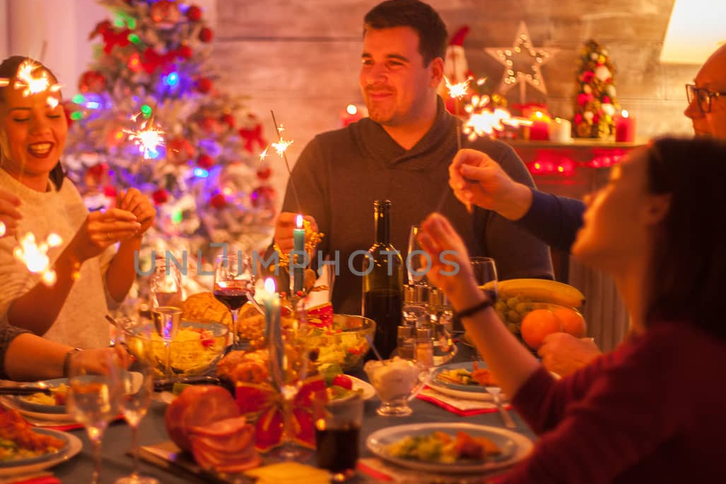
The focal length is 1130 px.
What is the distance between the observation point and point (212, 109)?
19.2 ft

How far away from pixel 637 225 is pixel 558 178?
148 inches

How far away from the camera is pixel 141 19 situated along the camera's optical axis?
5761 millimetres

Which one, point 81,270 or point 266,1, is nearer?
point 81,270

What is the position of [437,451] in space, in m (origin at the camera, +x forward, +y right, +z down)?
(1.92, 0.13, 0.35)

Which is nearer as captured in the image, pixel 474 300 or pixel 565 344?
pixel 474 300

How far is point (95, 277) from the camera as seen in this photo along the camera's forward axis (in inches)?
123

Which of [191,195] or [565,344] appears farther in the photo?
[191,195]

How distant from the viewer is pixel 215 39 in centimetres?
618

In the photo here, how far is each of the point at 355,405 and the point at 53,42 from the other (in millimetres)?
4757

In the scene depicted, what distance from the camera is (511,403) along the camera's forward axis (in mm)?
1953

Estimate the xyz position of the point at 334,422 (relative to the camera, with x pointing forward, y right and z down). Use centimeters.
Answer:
(188, -5, 30)

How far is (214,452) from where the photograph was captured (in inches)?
74.6

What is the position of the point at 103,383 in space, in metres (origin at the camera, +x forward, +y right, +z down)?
(1.80, -0.42, 0.23)

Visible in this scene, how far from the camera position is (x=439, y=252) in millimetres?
2049

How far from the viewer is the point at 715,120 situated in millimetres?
2535

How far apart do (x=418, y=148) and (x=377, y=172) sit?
0.15 meters

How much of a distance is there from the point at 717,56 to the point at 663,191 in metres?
1.02

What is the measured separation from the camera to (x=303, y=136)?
625cm

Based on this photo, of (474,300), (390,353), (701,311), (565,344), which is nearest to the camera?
(701,311)

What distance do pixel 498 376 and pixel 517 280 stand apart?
119 cm

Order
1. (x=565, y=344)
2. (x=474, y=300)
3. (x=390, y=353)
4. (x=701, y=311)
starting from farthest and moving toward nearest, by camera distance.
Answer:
(x=390, y=353) > (x=565, y=344) > (x=474, y=300) > (x=701, y=311)

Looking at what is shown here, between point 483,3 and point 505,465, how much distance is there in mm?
4414
